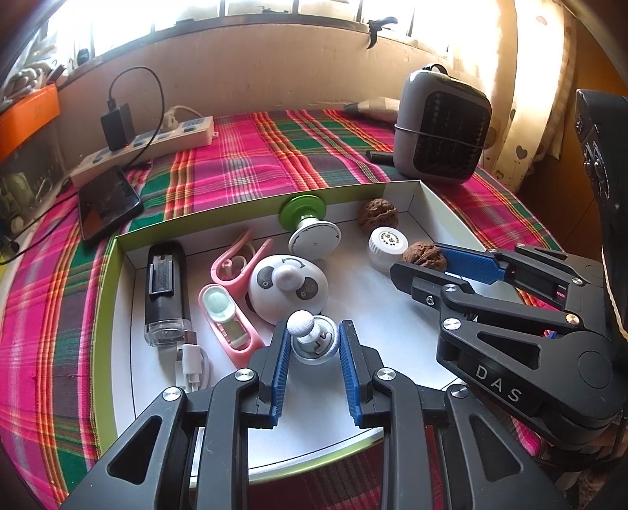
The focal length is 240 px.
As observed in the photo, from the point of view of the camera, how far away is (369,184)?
170mm

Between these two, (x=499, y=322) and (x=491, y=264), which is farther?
(x=491, y=264)

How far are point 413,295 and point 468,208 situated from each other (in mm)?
187

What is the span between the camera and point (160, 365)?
0.11 meters

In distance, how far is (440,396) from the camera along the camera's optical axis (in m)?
0.07

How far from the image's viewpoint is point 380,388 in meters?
0.07

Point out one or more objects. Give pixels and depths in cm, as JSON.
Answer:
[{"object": "green-and-white spool", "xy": [310, 232], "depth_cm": 14.0}, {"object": "small white knob toy", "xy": [312, 339], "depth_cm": 10.5}, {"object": "panda-face dome", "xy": [289, 286], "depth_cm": 12.5}]

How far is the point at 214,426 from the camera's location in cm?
5.1

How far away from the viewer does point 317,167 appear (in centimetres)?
24.9

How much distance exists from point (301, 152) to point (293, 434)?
283 mm

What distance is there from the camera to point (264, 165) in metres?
0.24

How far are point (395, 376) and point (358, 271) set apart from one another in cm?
9.2

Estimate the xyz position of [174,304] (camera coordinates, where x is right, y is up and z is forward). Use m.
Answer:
(-0.075, -0.020, 0.113)

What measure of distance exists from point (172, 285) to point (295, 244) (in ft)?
0.25

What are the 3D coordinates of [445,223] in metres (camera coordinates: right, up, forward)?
(0.104, 0.034, 0.169)

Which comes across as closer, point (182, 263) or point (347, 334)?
point (347, 334)

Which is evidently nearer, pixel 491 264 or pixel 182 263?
pixel 491 264

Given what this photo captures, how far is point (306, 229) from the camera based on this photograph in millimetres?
138
